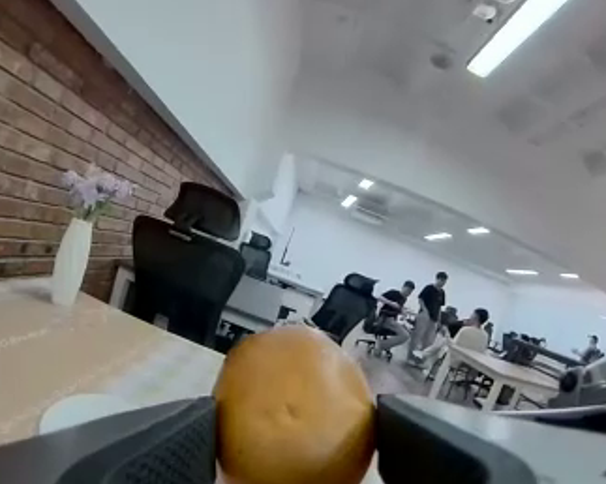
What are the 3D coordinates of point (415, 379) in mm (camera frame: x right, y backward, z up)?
(1581, -3542, -1913)

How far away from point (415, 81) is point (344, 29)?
1073mm

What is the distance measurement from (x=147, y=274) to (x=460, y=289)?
5.552 metres

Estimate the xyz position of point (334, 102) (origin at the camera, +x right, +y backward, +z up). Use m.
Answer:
(0.370, -3.103, 1.621)

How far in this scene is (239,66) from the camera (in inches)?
61.36

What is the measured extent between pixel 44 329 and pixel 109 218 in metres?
0.806

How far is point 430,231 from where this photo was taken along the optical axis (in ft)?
16.884

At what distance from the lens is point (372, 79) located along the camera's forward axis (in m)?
3.122

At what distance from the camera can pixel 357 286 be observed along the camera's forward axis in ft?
7.998

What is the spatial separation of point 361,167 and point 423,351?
296.3 cm

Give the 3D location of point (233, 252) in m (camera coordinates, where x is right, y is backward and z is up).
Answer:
(-0.272, -1.087, -0.039)

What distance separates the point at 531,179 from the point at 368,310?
2953 mm

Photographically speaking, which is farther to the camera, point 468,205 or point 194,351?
point 468,205

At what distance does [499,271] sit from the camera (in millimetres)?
5115

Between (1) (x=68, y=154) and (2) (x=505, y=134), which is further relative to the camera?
(2) (x=505, y=134)

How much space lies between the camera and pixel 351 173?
3.135 metres

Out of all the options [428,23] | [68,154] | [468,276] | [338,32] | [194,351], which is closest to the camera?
[194,351]

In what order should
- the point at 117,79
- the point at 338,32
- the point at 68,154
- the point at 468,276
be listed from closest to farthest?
the point at 68,154
the point at 117,79
the point at 338,32
the point at 468,276

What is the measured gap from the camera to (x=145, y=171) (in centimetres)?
126.9

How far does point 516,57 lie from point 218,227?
2.995 metres

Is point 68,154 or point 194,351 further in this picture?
point 68,154

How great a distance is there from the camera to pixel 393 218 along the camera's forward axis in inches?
203.51

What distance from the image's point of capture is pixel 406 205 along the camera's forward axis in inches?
201.27
